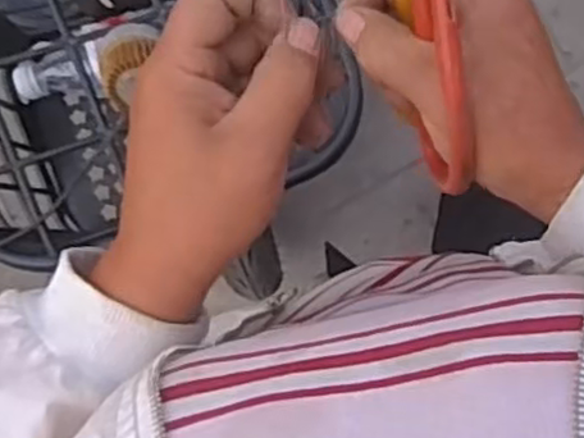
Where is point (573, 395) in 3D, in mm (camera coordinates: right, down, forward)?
(82, 51, 234)

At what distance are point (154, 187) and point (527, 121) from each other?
14.6 cm

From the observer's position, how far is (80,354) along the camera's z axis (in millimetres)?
342

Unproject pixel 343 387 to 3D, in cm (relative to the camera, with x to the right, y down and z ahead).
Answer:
(1.8, 5.1, 26.0)

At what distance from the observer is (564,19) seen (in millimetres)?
1335

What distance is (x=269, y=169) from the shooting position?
33.8 centimetres

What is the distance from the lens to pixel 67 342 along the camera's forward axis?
13.74 inches

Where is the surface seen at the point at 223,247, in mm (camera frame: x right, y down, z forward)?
(-24, 11, 349)

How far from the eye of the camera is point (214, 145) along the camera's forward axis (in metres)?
0.335

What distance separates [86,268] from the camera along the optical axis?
0.365 metres

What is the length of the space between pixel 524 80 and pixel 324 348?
0.130 m

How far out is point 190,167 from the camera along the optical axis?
1.096 feet

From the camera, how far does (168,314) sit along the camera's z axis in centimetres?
35.1

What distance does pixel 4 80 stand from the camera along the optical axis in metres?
0.847
